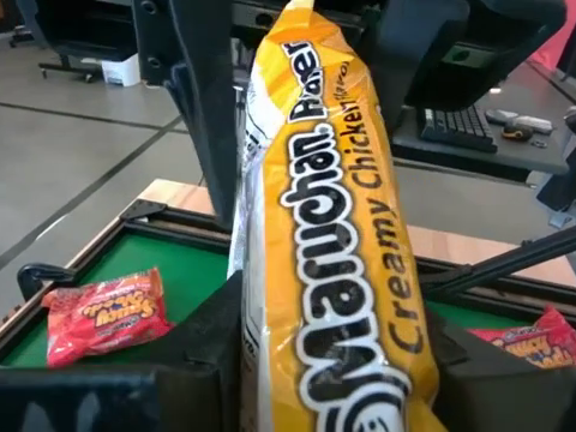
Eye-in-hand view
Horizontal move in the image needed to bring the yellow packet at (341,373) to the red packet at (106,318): left.
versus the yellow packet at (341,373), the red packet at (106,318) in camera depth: farther
